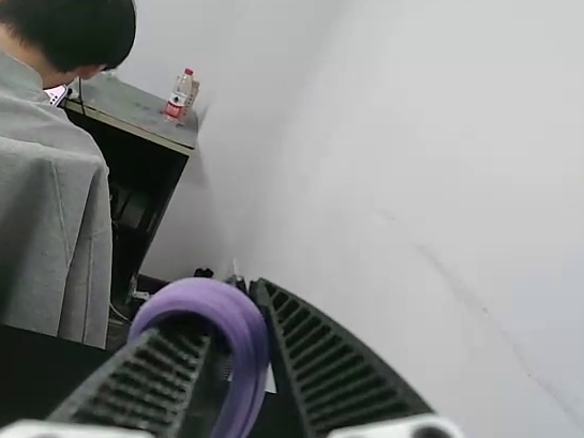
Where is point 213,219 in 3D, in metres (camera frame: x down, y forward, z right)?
(0.000, 1.980, -0.320)

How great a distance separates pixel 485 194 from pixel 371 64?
2.145 feet

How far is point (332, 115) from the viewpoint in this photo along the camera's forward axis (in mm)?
1401

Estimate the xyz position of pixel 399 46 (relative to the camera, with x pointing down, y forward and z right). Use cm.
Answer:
(-41.8, 117.3, 25.9)

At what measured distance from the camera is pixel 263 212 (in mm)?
1674

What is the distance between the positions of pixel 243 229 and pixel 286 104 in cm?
51.5

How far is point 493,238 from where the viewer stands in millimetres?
701

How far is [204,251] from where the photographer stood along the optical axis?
79.28 inches

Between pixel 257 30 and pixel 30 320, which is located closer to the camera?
pixel 30 320

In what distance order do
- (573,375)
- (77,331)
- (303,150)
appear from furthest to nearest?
(303,150) > (77,331) > (573,375)

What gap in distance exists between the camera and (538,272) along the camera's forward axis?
2.018 ft

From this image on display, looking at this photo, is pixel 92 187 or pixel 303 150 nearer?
pixel 92 187

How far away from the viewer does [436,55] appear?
3.304 ft

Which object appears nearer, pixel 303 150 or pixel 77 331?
pixel 77 331

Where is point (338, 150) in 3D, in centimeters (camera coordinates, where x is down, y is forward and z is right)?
(-18.3, 128.8, 12.3)

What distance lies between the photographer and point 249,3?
1908 millimetres

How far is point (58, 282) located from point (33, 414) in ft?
0.765

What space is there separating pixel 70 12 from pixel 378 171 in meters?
0.663

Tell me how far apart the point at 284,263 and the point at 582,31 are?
89.2 cm

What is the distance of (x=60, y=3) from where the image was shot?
647 millimetres

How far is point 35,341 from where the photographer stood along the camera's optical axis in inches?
21.92

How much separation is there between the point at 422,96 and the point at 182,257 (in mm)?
1318

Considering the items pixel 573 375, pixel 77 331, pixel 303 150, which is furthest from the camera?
pixel 303 150
